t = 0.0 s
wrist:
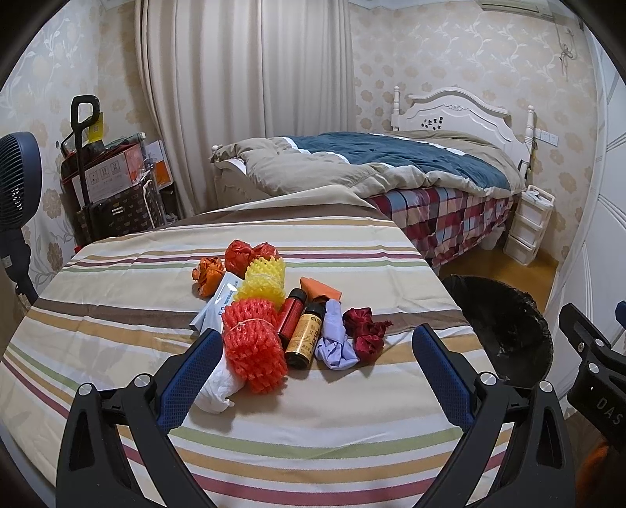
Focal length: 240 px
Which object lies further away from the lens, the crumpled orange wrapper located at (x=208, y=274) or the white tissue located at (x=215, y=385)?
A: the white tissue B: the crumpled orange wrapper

B

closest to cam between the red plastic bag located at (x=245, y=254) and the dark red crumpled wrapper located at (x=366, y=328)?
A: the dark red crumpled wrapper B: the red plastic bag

A

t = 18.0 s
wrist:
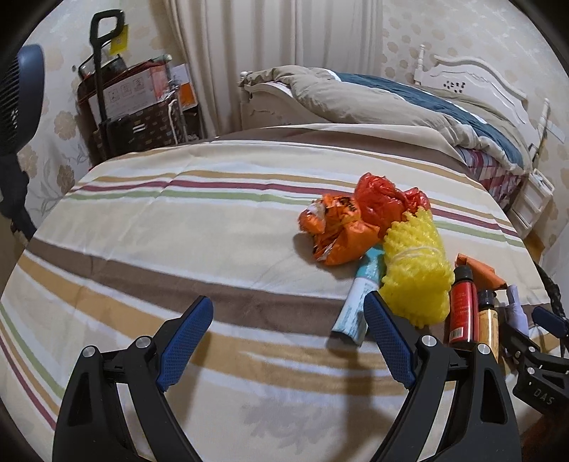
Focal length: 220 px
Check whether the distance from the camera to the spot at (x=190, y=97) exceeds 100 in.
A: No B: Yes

A

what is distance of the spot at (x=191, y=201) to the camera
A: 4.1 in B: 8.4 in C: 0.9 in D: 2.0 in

B

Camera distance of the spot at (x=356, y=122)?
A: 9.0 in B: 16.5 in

B

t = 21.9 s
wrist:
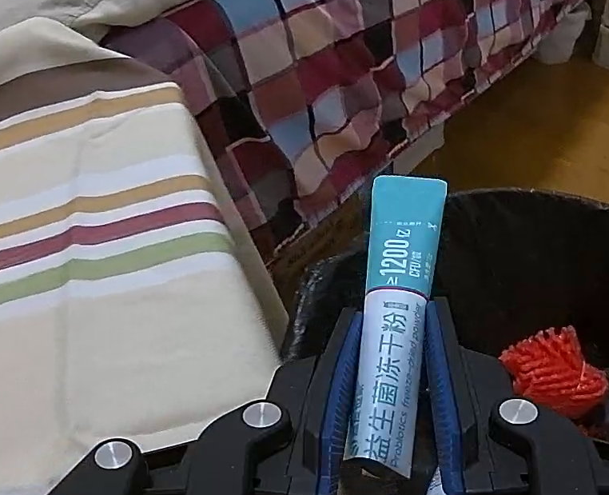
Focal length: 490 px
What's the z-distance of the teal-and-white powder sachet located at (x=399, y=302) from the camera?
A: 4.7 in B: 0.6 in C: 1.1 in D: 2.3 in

A

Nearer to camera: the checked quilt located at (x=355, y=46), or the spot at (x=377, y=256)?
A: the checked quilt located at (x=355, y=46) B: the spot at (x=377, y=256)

B

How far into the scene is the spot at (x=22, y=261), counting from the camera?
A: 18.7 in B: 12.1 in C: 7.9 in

C

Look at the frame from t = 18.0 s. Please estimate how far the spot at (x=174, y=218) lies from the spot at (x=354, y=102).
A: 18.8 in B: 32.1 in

A

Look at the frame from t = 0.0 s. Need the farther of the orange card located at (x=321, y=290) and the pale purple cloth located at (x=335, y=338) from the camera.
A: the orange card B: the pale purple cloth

A

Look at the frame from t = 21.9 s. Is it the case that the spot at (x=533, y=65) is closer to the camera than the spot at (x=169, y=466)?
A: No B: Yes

A

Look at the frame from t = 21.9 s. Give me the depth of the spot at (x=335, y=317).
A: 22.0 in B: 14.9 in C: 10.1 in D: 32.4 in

C

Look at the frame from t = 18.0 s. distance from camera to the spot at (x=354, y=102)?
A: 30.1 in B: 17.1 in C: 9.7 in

B

